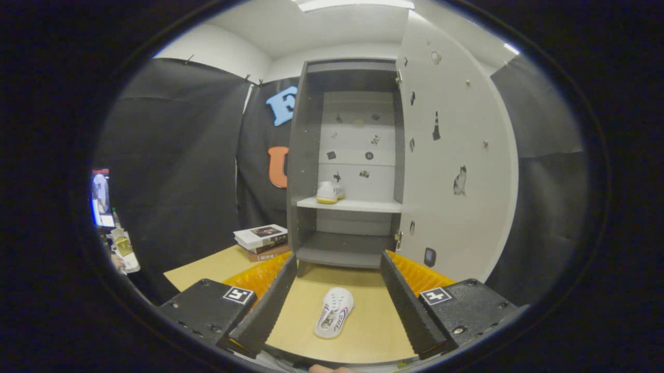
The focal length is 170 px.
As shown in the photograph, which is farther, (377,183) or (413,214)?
(377,183)

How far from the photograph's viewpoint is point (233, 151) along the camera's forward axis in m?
0.995

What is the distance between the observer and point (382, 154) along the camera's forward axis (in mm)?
717

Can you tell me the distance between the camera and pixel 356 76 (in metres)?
0.527

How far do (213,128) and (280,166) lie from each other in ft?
1.908

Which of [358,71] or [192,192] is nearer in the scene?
[358,71]

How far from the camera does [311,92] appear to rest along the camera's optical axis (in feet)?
1.903

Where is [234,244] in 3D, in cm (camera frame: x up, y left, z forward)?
(-42.1, 73.7, 101.4)

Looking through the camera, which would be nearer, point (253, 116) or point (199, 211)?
point (199, 211)

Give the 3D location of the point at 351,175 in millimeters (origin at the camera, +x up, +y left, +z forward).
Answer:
(91, -63, 746)

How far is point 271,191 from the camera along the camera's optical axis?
1.019 m

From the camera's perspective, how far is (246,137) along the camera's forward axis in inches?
40.27

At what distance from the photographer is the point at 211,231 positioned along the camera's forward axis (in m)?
0.858

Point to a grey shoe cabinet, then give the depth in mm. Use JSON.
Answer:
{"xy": [303, 171], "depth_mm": 603}

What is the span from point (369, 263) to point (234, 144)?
46.03 inches

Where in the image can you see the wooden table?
(378, 331)

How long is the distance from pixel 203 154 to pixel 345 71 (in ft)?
3.134

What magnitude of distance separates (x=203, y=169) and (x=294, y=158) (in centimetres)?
75.0

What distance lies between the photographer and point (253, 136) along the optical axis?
1.022 m
